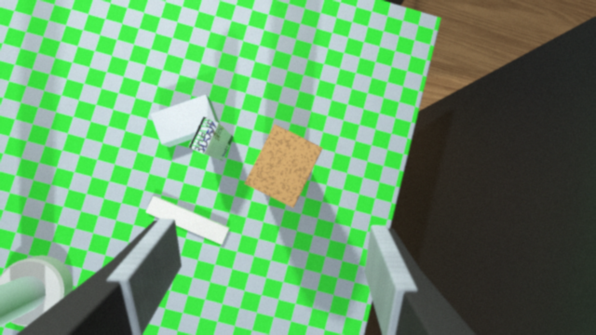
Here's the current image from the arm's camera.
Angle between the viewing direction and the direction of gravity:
4 deg
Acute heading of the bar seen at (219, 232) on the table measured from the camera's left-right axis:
23 deg
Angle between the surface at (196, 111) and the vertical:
90 deg
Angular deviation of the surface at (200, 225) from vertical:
90 deg
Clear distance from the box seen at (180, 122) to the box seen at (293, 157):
0.089 metres
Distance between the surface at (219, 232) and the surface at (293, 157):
0.222 metres
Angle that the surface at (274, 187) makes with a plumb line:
90 deg
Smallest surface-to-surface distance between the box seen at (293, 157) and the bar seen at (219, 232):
0.079 metres
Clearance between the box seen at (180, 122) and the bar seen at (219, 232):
0.075 metres
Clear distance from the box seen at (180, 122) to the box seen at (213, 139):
0.005 metres
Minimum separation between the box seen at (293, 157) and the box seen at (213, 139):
0.065 metres
